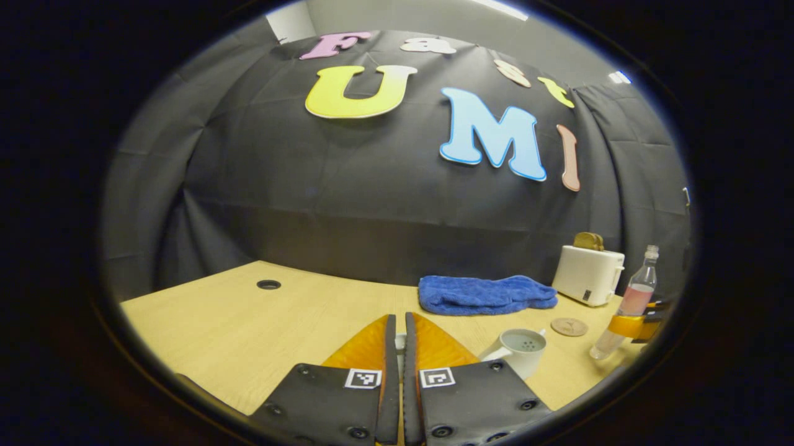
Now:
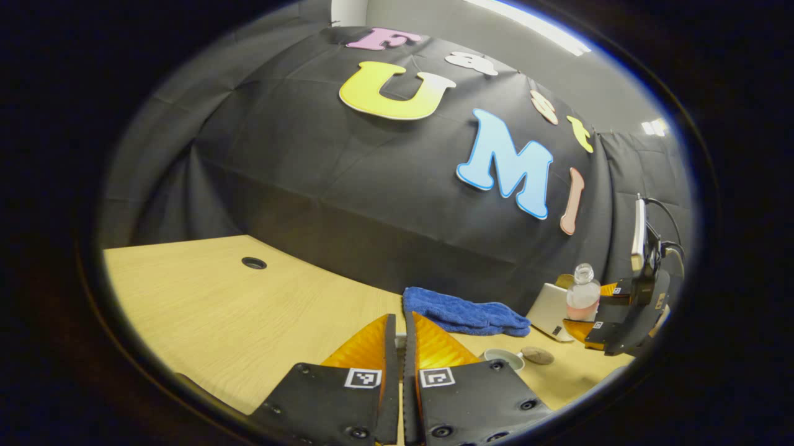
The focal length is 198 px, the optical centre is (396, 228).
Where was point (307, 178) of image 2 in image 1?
[298, 193]
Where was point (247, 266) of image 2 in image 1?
[263, 289]
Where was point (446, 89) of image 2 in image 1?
[409, 76]
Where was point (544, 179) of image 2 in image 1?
[533, 141]
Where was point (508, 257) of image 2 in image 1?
[517, 228]
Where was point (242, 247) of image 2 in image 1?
[255, 272]
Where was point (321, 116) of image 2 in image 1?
[294, 132]
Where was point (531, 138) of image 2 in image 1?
[508, 104]
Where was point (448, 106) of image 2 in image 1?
[415, 92]
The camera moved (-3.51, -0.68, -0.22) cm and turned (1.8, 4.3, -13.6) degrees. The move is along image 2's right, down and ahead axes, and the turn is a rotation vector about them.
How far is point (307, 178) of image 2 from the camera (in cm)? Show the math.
Match in image 1: (298, 193)
Lens distortion: too large to triangulate
Depth by eye ≈ 46.5 cm
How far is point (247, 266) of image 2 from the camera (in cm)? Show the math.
Match in image 1: (263, 289)
Lens distortion: too large to triangulate
Depth by eye ≈ 30.9 cm
